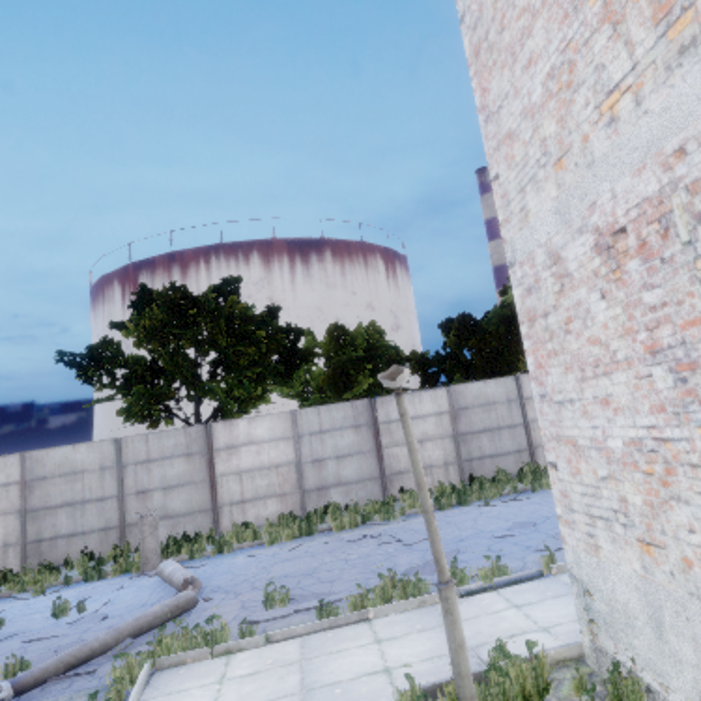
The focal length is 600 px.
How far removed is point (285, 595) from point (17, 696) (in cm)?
388

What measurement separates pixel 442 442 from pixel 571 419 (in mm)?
16909

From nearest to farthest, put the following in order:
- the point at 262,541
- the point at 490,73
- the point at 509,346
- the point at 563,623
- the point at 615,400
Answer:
the point at 615,400, the point at 490,73, the point at 563,623, the point at 262,541, the point at 509,346

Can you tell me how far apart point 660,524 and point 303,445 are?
18.3m

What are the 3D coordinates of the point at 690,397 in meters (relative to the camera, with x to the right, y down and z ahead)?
(2.44, 0.33, 4.06)

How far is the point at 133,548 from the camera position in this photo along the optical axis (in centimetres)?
2173

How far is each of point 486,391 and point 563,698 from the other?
1756 cm

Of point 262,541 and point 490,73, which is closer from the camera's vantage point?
point 490,73

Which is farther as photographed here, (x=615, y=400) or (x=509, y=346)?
(x=509, y=346)

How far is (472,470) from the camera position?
74.8ft

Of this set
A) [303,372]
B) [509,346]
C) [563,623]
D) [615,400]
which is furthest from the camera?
[303,372]

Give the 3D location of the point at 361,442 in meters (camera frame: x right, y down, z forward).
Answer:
(0.59, 3.21, 22.66)

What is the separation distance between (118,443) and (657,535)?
19.9 metres

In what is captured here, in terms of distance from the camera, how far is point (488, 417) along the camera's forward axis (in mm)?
23082

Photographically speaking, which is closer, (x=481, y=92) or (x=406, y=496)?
(x=481, y=92)

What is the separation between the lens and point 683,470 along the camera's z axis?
4.30 m

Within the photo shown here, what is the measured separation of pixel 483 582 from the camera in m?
9.82

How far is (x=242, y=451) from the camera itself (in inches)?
879

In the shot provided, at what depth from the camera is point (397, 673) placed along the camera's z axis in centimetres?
750

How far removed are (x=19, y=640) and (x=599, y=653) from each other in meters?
11.0

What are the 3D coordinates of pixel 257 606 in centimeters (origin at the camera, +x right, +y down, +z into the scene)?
(-155, 449, 1179)

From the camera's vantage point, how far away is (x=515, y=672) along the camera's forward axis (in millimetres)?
6139

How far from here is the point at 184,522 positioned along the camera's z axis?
2191cm
